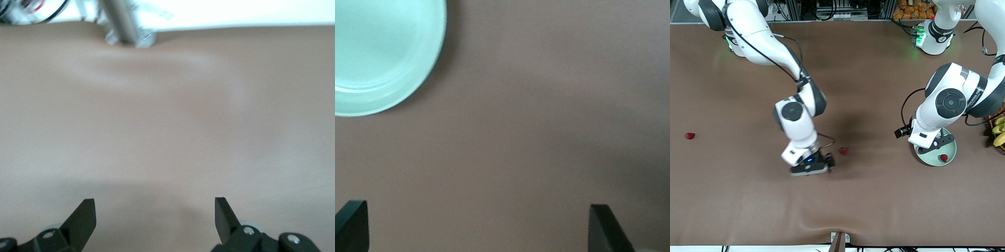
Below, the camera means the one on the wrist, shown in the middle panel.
| the plate at pixel (335, 16) gripper-relative location | 14.8 centimetres to the left, 10.8 centimetres up and 19.8 centimetres forward |
